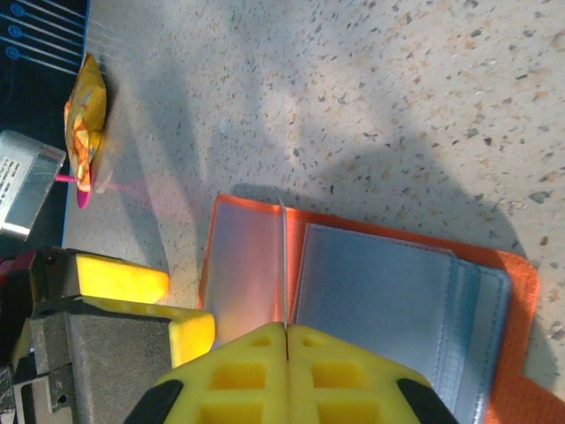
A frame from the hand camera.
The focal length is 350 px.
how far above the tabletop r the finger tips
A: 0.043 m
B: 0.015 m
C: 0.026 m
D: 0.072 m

A

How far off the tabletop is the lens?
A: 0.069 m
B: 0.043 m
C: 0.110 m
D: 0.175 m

C

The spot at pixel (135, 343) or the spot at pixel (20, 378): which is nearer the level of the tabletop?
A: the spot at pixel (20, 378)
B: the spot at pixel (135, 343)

B

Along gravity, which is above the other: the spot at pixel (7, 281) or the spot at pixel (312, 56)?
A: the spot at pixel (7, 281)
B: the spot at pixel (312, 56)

A

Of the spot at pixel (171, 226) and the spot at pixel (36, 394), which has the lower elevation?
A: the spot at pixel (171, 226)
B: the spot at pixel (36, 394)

A

